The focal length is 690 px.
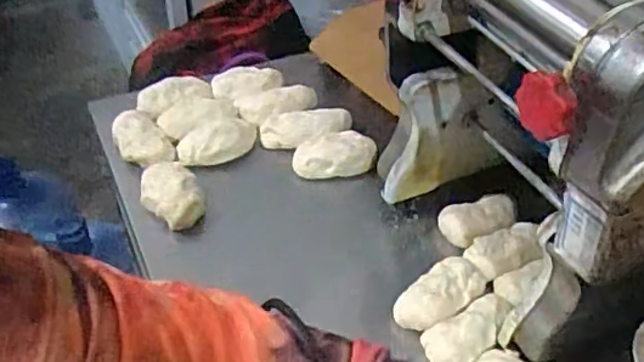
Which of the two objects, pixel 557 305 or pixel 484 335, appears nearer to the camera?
pixel 557 305

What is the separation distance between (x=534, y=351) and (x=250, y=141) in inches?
17.67

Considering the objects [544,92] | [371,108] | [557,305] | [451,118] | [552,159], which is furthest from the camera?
[371,108]

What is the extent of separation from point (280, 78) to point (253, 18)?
0.53 metres

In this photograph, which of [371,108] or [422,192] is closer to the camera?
[422,192]

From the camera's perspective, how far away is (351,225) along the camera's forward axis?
32.40 inches

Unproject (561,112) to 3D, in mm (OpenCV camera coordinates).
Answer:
(152, -43, 435)

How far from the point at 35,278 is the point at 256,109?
2.234 ft

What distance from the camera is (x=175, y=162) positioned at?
813mm

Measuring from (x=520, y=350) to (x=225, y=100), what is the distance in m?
0.49

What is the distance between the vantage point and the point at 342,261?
2.680ft

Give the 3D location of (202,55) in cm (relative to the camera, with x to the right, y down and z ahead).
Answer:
(-24.2, -25.4, 138.9)

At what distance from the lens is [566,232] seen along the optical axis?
0.51 meters

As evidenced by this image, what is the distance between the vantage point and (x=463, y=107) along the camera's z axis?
2.389 ft

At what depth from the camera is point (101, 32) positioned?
2447mm

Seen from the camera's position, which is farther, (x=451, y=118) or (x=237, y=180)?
(x=237, y=180)

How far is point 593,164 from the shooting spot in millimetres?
468

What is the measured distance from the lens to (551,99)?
433 mm

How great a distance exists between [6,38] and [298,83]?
1.65 metres

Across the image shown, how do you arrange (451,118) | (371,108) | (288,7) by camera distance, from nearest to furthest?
(451,118) → (371,108) → (288,7)

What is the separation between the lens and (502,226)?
757mm

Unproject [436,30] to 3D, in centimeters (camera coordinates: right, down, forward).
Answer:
(10.9, -14.2, 65.1)

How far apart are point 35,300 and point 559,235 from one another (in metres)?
0.40
